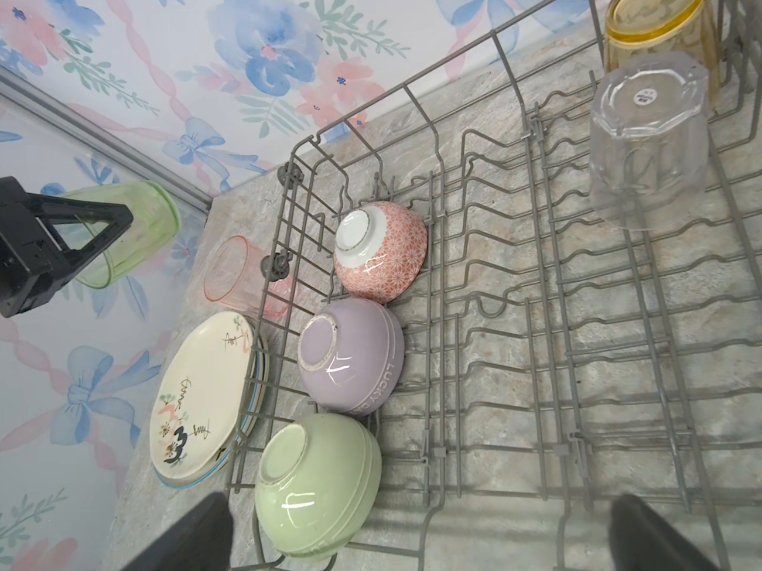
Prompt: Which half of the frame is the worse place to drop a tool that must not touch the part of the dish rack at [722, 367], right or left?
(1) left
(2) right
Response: (2)

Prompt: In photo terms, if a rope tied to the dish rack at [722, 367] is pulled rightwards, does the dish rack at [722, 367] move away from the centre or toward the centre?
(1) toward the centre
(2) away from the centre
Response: (2)

